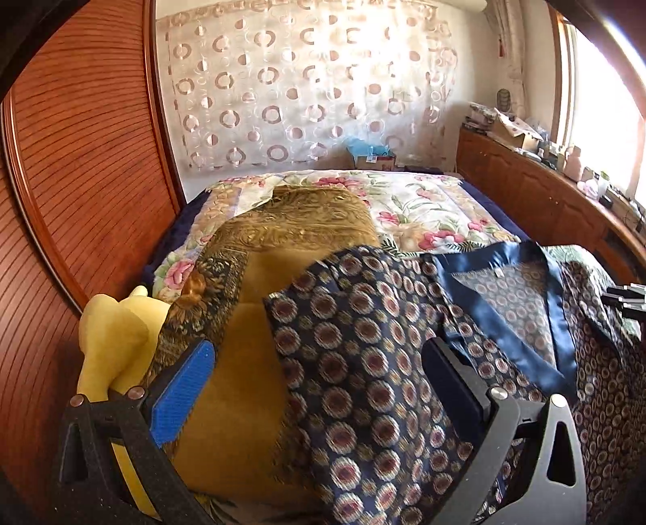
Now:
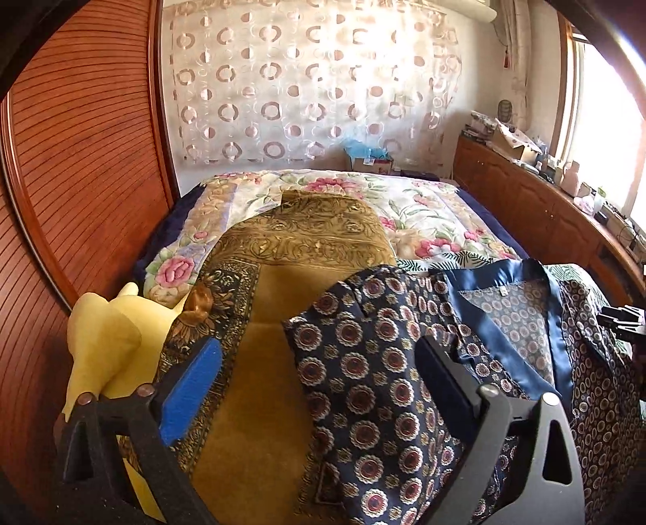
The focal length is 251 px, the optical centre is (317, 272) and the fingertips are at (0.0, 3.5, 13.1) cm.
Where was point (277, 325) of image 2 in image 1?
[260, 302]
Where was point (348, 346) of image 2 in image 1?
[322, 318]
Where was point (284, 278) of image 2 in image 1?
[270, 262]
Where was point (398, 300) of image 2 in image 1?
[376, 276]
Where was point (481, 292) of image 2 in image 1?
[474, 274]
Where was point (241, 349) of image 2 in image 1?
[229, 327]
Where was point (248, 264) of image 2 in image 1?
[237, 252]
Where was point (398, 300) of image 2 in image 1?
[375, 277]
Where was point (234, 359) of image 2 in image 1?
[223, 335]
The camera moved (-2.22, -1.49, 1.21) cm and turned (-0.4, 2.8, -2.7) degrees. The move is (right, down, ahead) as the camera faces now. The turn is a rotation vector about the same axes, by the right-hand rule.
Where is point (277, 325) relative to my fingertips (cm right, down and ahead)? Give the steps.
In image 1: (260, 302)
Lens distortion: small
Without the rotation = (260, 302) rotated by (0.4, -2.8, 2.7) degrees = (246, 298)
Disparity in x = 246 − 277 = -31 px
Pixels from centre = 246 − 317 = -71 px
Depth = (focal length × move right − pixels from centre × move ahead) ÷ disparity = (251 × (-2.22) − (-71) × 1.21) ÷ (-31) = (-557.22 − (-85.91)) ÷ (-31) = -471.31 ÷ (-31) = 15.2 cm
Right of the camera = (x − centre x) × depth ÷ focal length = (277 − 317) × 15.2 ÷ 251 = -2.4 cm
Down from the camera = (y − centre y) × depth ÷ focal length = (325 − 272) × 15.2 ÷ 251 = 3.2 cm
From the fingertips = (right, down, depth) − fingertips = (-2.4, 3.2, 15.2) − (0.0, 3.5, 13.1) = (-2.4, -0.3, 2.1) cm
Would closing now pinch that exact spot? no
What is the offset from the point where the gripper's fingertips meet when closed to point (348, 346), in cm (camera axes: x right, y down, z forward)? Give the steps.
In image 1: (322, 318)
Lens distortion: small
Without the rotation = (322, 318) rotated by (0.4, -2.8, 2.7) degrees = (308, 316)
Disparity in x = 308 − 348 = -40 px
Pixels from centre = 308 − 317 = -9 px
Depth = (focal length × move right − pixels from centre × move ahead) ÷ disparity = (251 × (-2.22) − (-9) × 1.21) ÷ (-40) = (-557.22 − (-10.89)) ÷ (-40) = -546.33 ÷ (-40) = 13.7 cm
Right of the camera ≈ 1.7 cm
Down from the camera ≈ 4.2 cm
From the fingertips = (right, down, depth) − fingertips = (1.7, 4.2, 13.7) − (0.0, 3.5, 13.1) = (1.7, 0.7, 0.6) cm
Would closing now pinch that exact spot? yes
